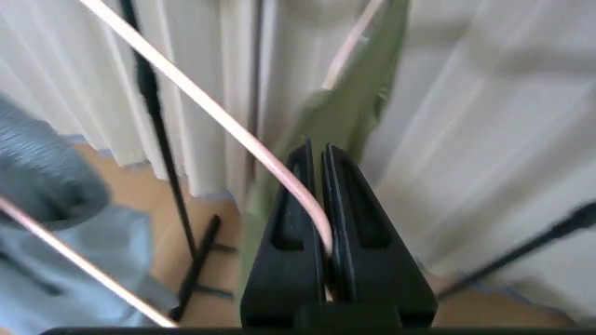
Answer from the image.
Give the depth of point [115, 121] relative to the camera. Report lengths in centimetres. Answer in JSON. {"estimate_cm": 97.9}
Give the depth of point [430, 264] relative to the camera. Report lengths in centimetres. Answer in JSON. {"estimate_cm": 118.8}
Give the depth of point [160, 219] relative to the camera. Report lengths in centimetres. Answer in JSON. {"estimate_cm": 113.1}
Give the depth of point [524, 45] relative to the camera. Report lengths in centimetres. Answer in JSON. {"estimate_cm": 55.9}
